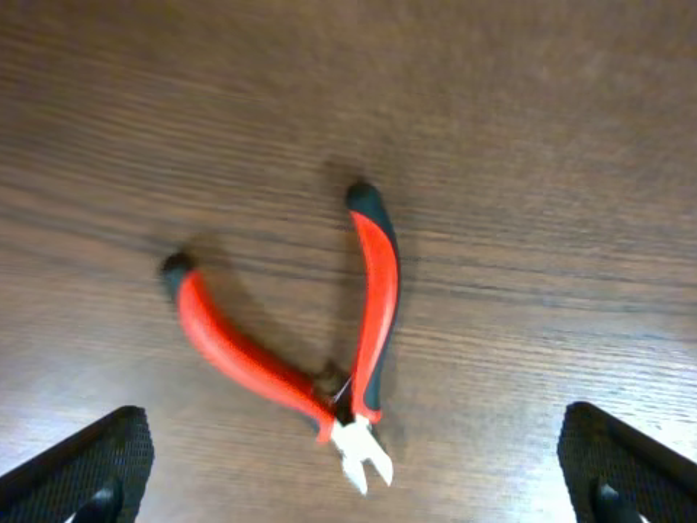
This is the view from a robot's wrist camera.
Query: From where this photo was taken, how far away is the pliers seen at (381, 302)?
Result: Approximately 0.157 metres.
